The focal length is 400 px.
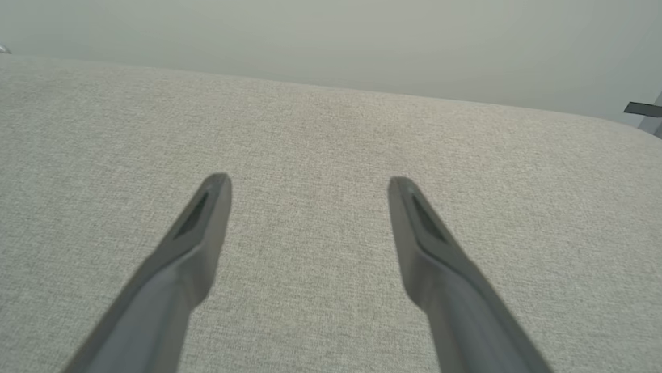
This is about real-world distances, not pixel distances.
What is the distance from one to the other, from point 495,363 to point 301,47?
630mm

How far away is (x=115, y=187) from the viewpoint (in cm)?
28.2

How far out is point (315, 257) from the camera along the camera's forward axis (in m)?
0.260

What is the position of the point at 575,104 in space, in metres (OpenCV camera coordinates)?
(0.393, -0.133, 0.659)

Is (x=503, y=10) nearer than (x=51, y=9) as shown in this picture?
Yes

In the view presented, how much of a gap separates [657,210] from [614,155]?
0.075 m

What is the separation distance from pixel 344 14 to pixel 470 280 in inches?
23.10

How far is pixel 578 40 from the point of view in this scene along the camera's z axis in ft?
1.926

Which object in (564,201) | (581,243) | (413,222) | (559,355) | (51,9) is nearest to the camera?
(413,222)

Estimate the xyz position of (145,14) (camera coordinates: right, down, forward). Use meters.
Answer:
(-0.316, -0.292, 0.626)

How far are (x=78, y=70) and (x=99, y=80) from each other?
0.046 meters

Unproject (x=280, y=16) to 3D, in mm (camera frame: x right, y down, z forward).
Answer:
(-78, -270, 604)

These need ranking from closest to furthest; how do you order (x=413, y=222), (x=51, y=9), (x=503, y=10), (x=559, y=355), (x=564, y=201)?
(x=413, y=222)
(x=559, y=355)
(x=564, y=201)
(x=503, y=10)
(x=51, y=9)

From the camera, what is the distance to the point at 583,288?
0.894 ft

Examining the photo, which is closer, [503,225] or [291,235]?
[291,235]

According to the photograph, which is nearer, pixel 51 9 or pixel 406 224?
pixel 406 224

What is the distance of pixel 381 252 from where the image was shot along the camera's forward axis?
27.0 cm

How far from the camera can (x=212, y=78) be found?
0.438 meters

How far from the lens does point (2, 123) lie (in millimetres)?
323

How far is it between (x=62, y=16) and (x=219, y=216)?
2.554ft

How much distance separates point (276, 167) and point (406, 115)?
0.543ft

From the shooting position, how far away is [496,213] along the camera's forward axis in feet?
1.023

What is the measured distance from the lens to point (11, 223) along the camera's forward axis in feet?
0.814
